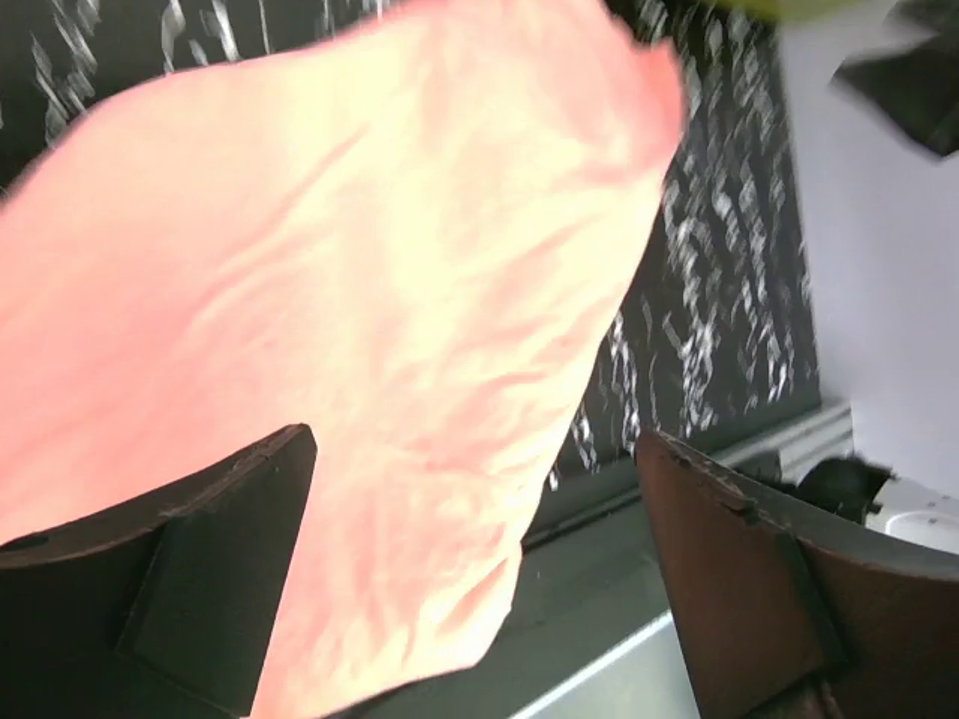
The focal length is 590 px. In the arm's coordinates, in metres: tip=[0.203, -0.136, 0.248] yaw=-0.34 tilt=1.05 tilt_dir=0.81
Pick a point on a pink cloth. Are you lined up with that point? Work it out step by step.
Pink cloth: at (370, 235)
Going straight down, the gripper lands at: (239, 410)
Offset right in the image ≈ 0.079 m
Offset up in the image ≈ 0.117 m
Image right, in the arm's axes = (cos(yaw), sin(yaw)) = (cos(-0.34), sin(-0.34)) = (0.943, -0.333)
Image up, in the arm's axes = (-sin(yaw), cos(yaw)) = (0.333, 0.943)
Move = offset right × image right + offset up × image up = 0.079 × (0.943, -0.333) + 0.117 × (0.333, 0.943) = (0.113, 0.084) m
Target = tip + move = (0.203, -0.136) + (0.113, 0.084) = (0.316, -0.052) m
Length of the move = √(0.113² + 0.084²) = 0.141 m
Lined up (within 0.02 m)? 0.141 ≥ 0.02, so no
